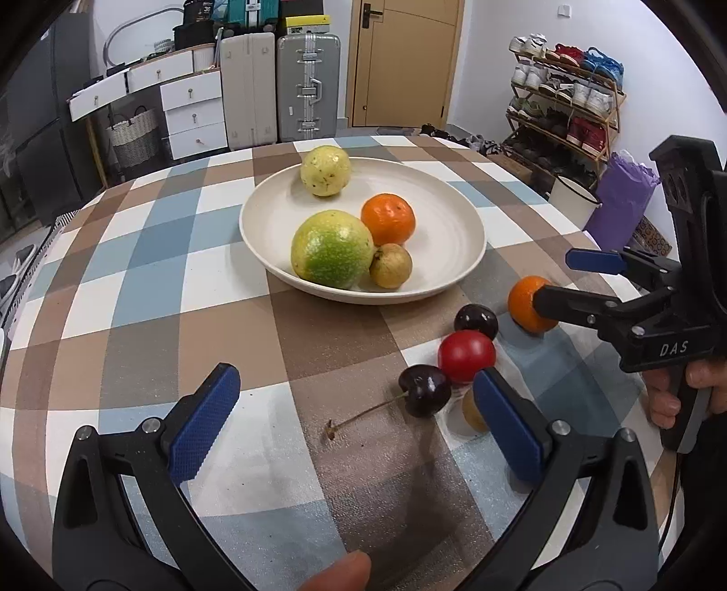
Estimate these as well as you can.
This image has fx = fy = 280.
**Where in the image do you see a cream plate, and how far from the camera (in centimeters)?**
436,214, 29cm

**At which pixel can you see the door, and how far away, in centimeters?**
400,59, 177cm

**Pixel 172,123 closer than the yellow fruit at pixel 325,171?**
nope

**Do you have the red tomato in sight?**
yep

